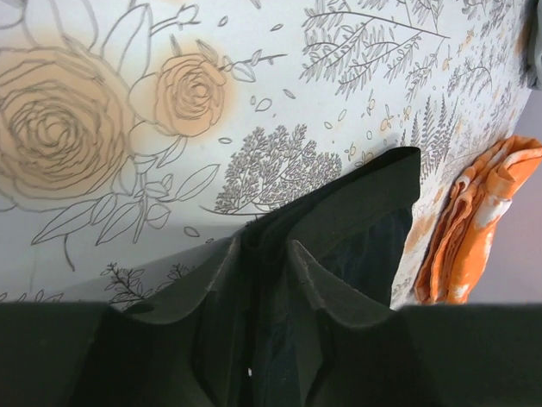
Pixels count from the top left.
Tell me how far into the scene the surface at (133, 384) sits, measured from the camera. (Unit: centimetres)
3.2cm
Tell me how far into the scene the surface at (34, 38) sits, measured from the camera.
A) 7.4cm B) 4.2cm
A
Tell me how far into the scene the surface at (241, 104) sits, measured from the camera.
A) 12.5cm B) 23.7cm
A
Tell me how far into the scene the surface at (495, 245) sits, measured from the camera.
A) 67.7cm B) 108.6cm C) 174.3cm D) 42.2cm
A
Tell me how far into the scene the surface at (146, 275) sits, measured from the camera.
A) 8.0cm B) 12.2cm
B
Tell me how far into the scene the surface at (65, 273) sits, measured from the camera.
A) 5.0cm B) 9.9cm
B
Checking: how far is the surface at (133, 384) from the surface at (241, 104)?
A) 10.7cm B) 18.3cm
A
